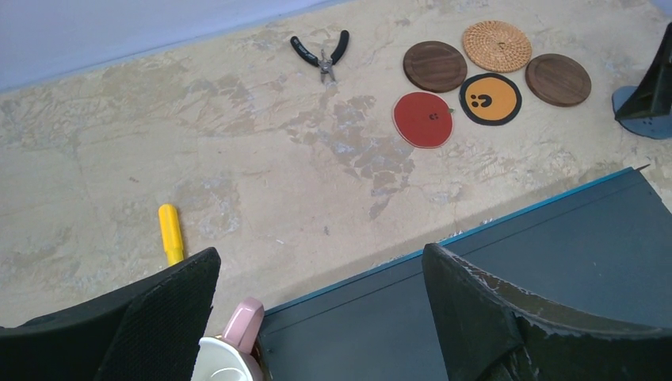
How far back from the lens is the pink cup?
A: 10in
B: 16in
C: 7in
D: 24in
A
Width across the red coaster, please.
A: 6in
B: 3in
C: 20in
D: 11in
B
Give me the depth of the red coaster.
A: 18in
B: 9in
A
how far away is the yellow handle from the camera in this shot
A: 14in
B: 7in
C: 3in
A
Find the real distance, not the image one, between the pink cup seen at (246, 321) and the yellow handle seen at (169, 232).
A: 7in
B: 12in
A
